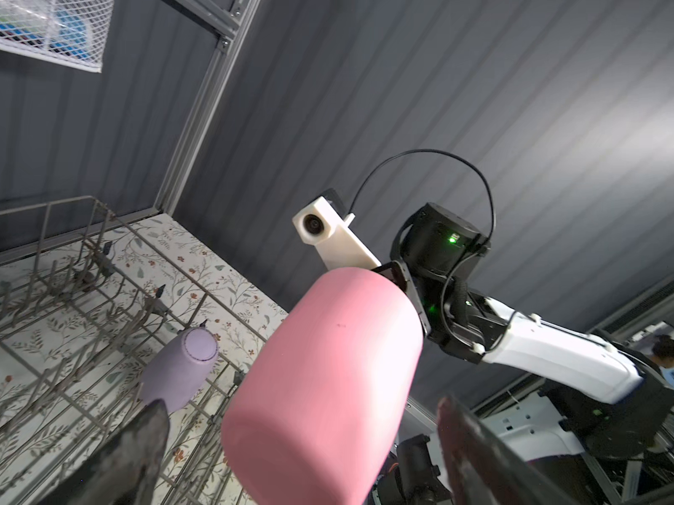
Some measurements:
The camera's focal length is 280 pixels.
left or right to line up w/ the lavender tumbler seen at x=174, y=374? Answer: left
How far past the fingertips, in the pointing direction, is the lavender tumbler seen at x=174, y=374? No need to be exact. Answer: 192 mm
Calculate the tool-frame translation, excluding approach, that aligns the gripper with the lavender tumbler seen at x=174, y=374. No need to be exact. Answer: left by 162 mm; down by 203 mm
